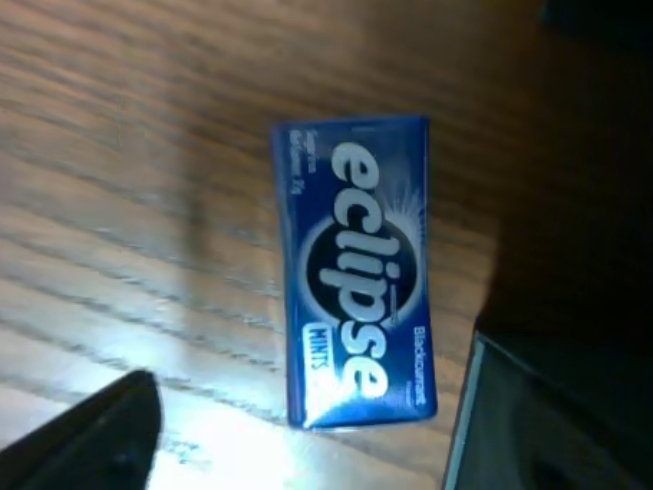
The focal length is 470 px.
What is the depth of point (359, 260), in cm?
11.1
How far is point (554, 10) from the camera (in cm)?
13.4
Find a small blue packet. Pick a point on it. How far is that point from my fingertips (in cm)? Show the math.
Where the fingertips would meet: pixel (327, 398), depth: about 9.5 cm
Small blue packet: pixel (349, 161), depth: about 10.9 cm
Forward = object depth - fingertip depth = 10.9 - 9.5 = 1.4 cm
Right of the fingertips: about 0.5 cm
Down from the fingertips: about -5.0 cm
Straight-line distance = sqrt(forward^2 + right^2 + down^2) = sqrt(1.4^2 + 0.5^2 + (-5.0)^2) = 5.2 cm
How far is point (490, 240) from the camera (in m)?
0.140
